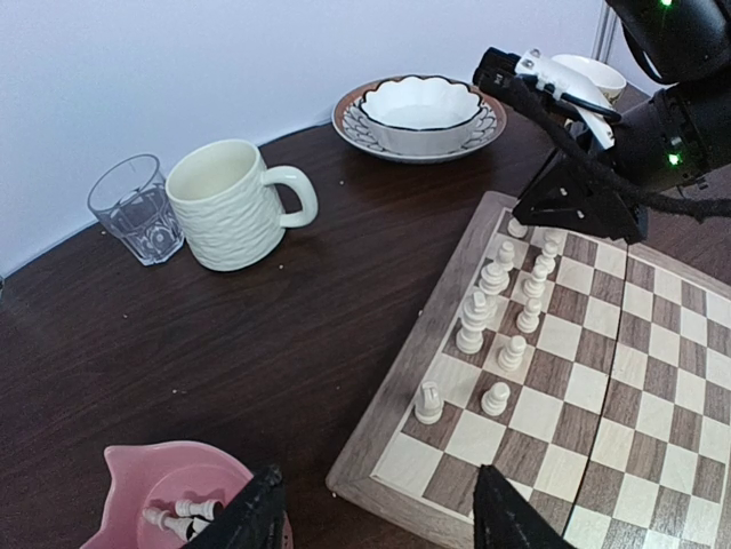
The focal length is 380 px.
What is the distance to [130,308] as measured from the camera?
32.8 centimetres

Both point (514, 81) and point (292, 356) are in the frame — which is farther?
point (292, 356)

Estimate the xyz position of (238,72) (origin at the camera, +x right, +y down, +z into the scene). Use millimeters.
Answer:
(-171, -263, 406)

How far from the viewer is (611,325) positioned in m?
0.25

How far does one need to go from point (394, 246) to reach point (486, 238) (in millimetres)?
83

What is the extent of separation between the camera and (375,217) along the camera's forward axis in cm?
36.9

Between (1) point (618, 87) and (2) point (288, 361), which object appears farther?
(1) point (618, 87)

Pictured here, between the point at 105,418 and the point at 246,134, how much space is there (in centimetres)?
38.3

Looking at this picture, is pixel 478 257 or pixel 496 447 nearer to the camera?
pixel 496 447

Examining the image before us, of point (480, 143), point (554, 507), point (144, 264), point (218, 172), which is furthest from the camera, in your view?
point (480, 143)

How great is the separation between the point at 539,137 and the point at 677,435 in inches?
15.08

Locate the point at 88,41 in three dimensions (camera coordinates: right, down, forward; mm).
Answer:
(-320, -271, 285)

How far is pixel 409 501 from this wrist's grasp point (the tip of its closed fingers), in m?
0.13

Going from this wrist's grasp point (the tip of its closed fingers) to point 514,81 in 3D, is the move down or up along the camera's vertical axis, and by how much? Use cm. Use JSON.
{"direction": "up", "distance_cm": 17.4}

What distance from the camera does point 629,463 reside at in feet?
0.63

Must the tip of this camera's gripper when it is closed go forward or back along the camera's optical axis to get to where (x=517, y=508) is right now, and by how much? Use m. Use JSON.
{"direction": "back", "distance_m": 0.025}

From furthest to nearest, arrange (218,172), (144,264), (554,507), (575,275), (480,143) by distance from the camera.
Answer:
(480,143) > (144,264) > (218,172) > (575,275) > (554,507)

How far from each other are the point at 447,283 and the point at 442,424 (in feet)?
0.36

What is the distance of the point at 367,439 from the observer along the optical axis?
0.22m

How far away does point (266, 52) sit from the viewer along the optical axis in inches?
15.86

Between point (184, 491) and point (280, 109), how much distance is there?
453 millimetres

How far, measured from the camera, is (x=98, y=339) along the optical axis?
12.15 inches

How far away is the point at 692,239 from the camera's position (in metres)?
0.33

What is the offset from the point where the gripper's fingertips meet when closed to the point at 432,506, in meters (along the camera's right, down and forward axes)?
(0.031, 0.074, 0.103)

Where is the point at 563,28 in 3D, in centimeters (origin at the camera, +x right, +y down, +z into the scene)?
(35.0, -48.0, 54.9)

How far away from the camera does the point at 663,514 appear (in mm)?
168

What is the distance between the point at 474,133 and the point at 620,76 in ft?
0.92
